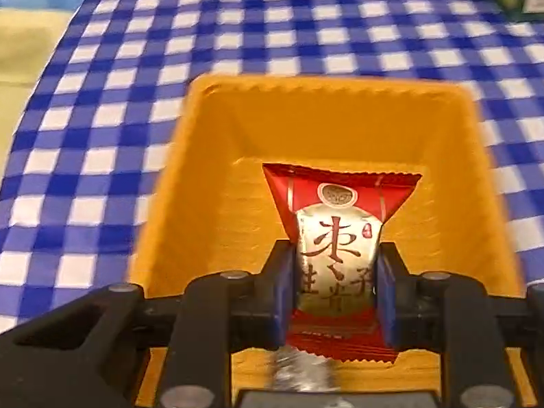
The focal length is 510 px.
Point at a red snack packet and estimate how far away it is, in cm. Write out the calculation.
Pixel: (334, 215)
Edges: (327, 357), (341, 173)
Apparent span = √((341 − 327)² + (357 − 173)²) = 185 px
Actual span ≈ 5.7 cm
Distance from the camera = focal length × actual span ÷ apparent span = 510 × 5.7 ÷ 185 = 15.7 cm
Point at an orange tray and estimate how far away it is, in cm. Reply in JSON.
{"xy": [212, 219], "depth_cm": 35.6}
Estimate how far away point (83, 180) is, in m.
0.385
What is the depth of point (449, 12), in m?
0.601
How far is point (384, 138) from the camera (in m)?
0.402
